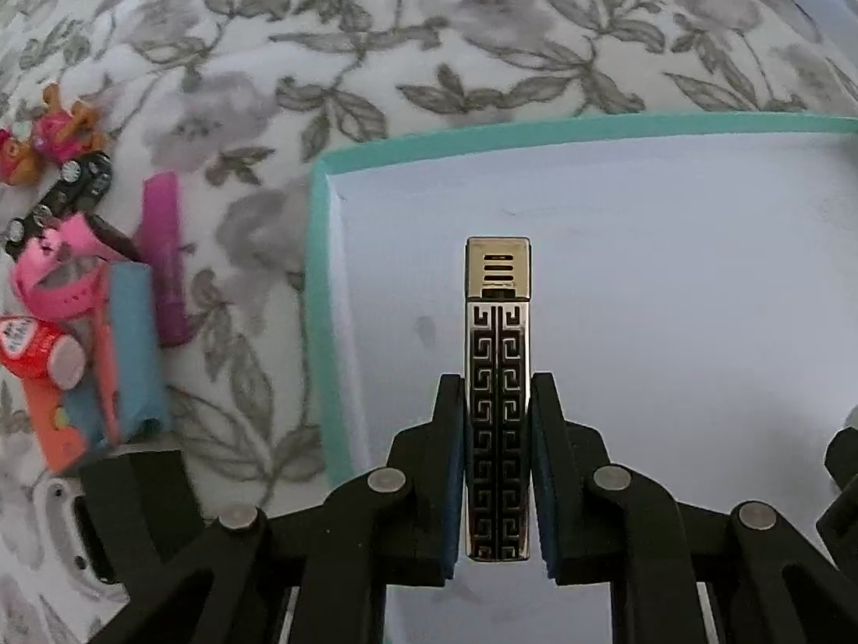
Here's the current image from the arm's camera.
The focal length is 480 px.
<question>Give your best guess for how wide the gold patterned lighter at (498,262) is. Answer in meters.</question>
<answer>0.014 m</answer>
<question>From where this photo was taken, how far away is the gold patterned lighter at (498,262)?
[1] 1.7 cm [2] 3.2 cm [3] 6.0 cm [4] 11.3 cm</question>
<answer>4</answer>
